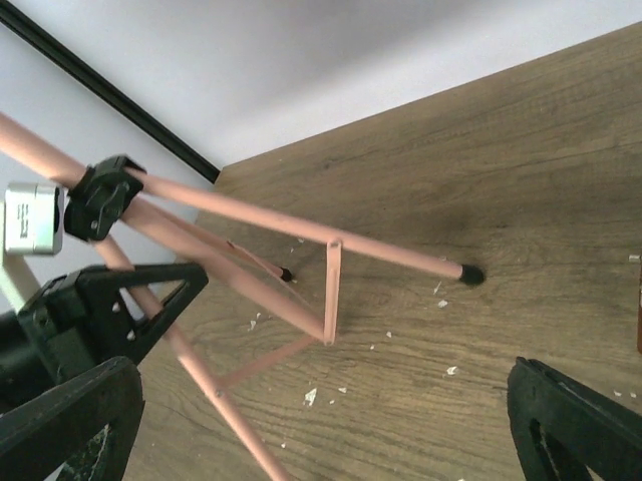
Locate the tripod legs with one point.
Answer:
[301,232]

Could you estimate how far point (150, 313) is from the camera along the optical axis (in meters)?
0.270

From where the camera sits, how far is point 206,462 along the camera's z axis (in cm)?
47.4

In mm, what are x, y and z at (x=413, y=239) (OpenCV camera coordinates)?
(109, -1, 451)

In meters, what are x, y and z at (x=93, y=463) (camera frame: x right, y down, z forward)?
(-0.047, 0.046, 0.080)

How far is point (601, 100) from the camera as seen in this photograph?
390mm

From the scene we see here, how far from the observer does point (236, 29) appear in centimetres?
59.5

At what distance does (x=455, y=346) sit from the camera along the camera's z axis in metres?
0.354

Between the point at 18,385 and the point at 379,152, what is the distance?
492 mm

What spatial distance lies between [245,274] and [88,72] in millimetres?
723

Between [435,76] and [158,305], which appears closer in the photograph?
[158,305]

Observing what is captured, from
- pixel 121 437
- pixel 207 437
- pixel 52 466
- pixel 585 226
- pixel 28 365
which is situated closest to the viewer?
pixel 52 466

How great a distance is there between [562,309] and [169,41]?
694 millimetres

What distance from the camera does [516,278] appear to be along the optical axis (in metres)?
0.351

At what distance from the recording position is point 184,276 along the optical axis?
0.279 meters

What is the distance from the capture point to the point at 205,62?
677 millimetres

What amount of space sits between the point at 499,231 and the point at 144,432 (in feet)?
1.844

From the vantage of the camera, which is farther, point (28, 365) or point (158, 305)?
point (158, 305)
